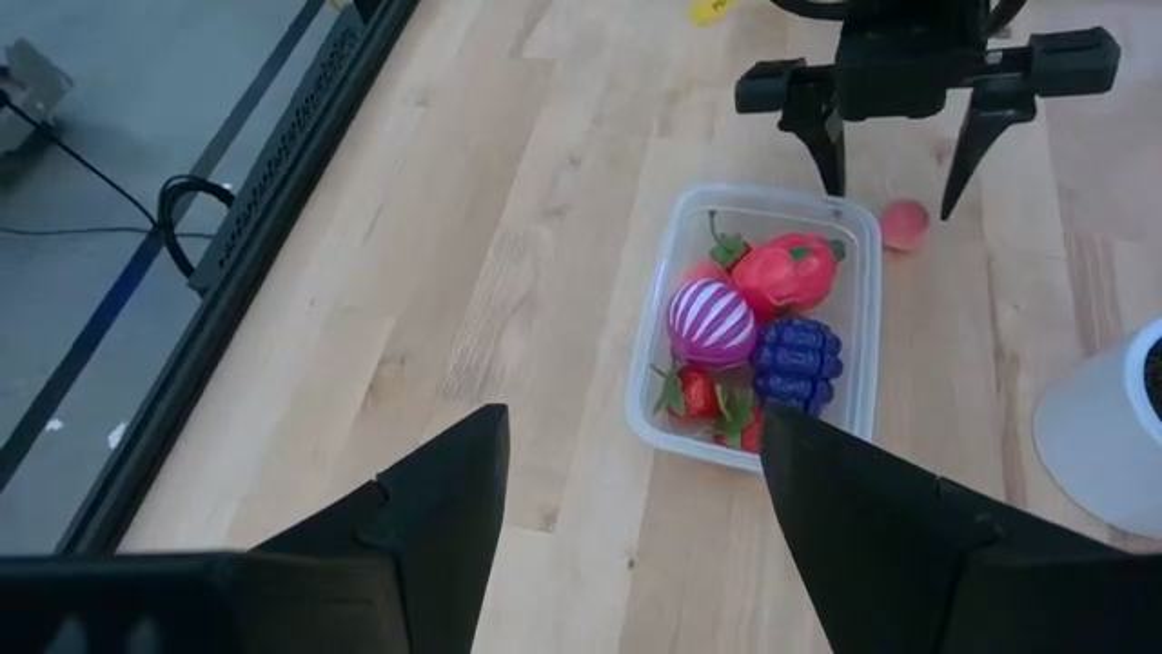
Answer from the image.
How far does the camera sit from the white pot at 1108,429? 27.3 centimeters
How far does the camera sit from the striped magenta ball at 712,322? 32.2 centimeters
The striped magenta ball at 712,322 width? 5.0 centimeters
